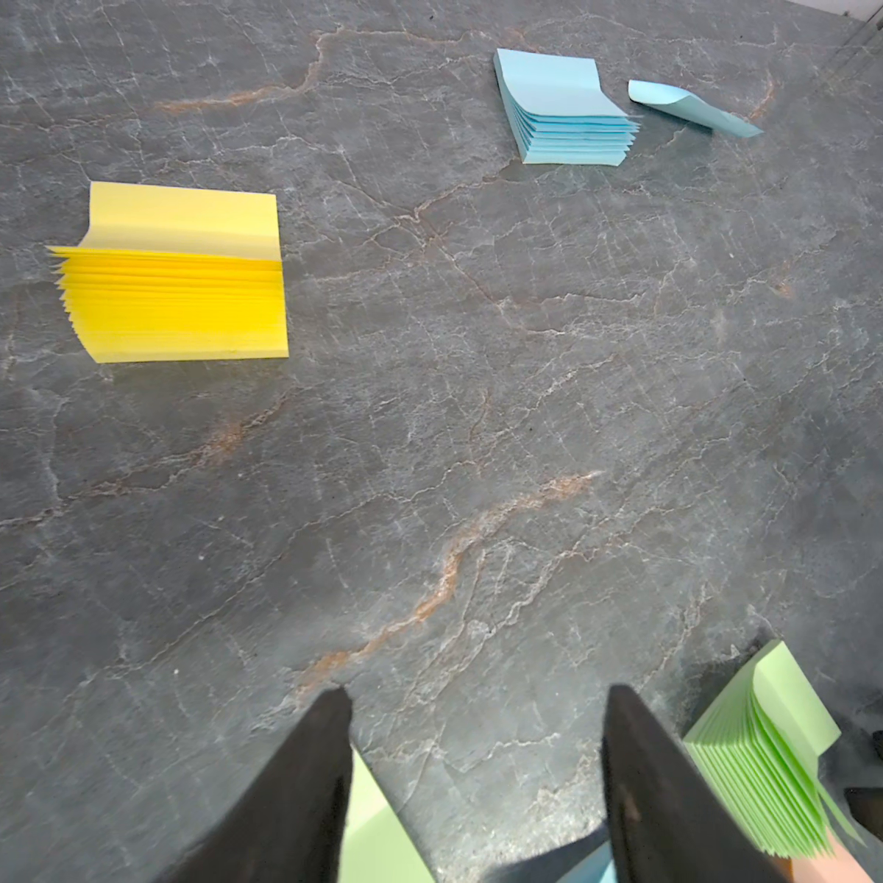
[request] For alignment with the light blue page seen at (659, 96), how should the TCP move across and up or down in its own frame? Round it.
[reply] 6 inches to the right / 5 inches up
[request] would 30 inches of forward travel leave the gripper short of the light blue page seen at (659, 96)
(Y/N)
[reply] N
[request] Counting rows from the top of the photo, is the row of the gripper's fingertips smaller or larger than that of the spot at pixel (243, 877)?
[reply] smaller
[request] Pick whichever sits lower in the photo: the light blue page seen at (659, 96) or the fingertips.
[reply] the fingertips
